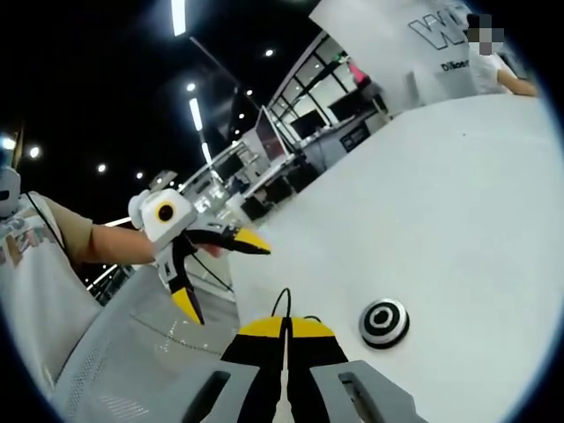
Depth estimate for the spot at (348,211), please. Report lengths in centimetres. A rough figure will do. Around 33 centimetres.
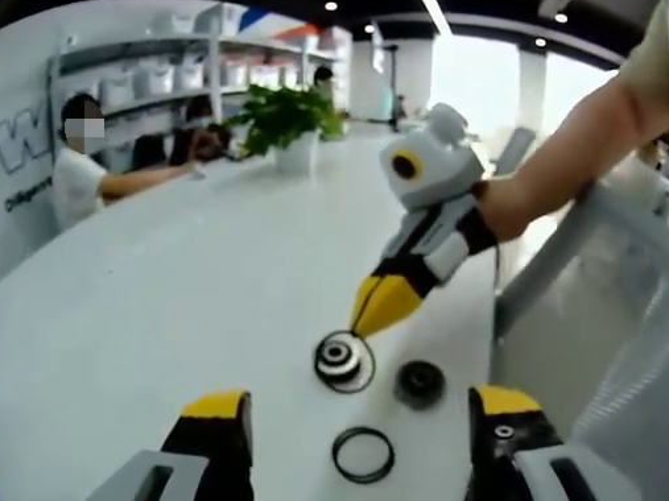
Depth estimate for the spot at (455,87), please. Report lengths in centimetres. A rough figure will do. Around 398 centimetres.
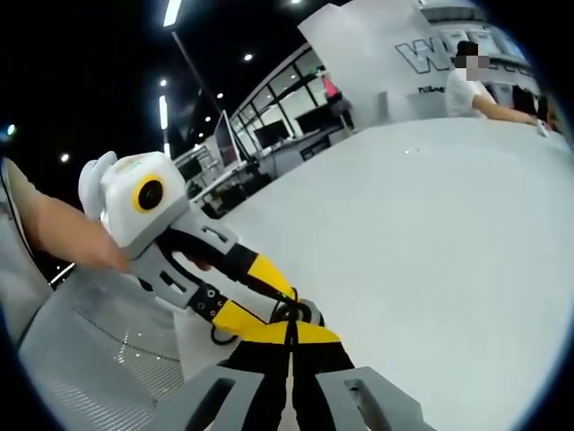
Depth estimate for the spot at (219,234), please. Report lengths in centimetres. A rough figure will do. Around 15 centimetres.
